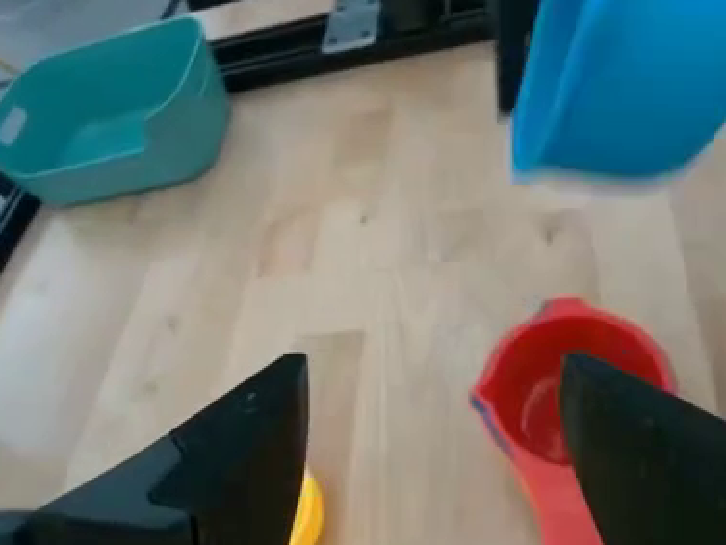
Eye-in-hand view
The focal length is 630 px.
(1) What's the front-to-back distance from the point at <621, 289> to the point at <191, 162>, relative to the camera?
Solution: 183 millimeters
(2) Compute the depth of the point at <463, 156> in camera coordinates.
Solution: 457 millimeters
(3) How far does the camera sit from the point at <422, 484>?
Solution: 318 millimeters
